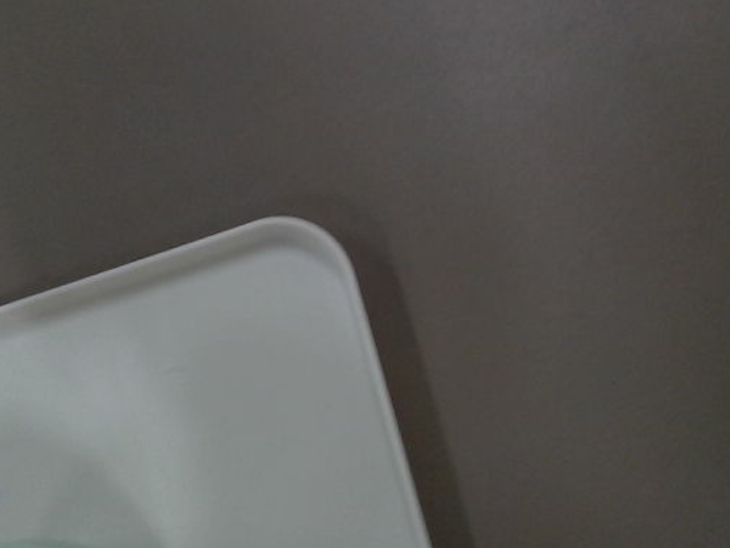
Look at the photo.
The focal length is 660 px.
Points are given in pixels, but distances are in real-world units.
**How far apart, point to point, are point (148, 286) and point (449, 425)? Round it.**
They're about 6 in apart.

**What's the depth to point (611, 524)? Round it.**
Somewhere near 11 in.

**Where along the depth axis is point (344, 85), counting from the camera? Round it.**
About 12 in from the camera.

**If I'm looking through this camera, how far away is point (449, 425)? Round it.**
Depth: 11 in.

**please estimate depth for point (148, 286)
Round it.**
12 in.

**In this picture, how far from the camera is point (330, 125)? Round it.**
12 in from the camera.

